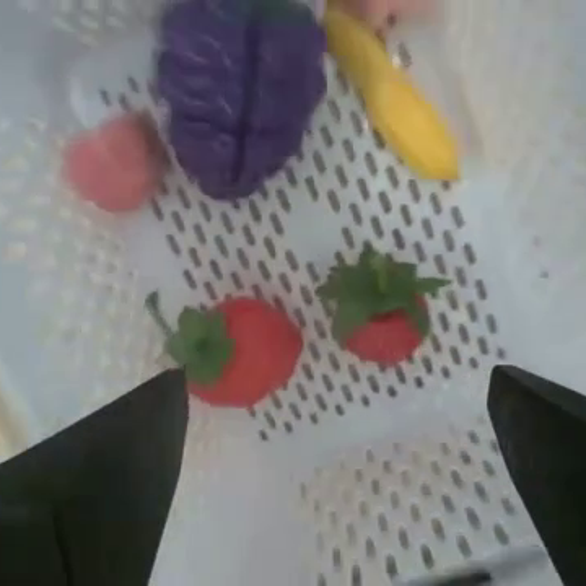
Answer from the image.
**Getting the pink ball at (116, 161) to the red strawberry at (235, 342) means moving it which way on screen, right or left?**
right

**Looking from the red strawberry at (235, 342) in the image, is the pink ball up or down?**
up

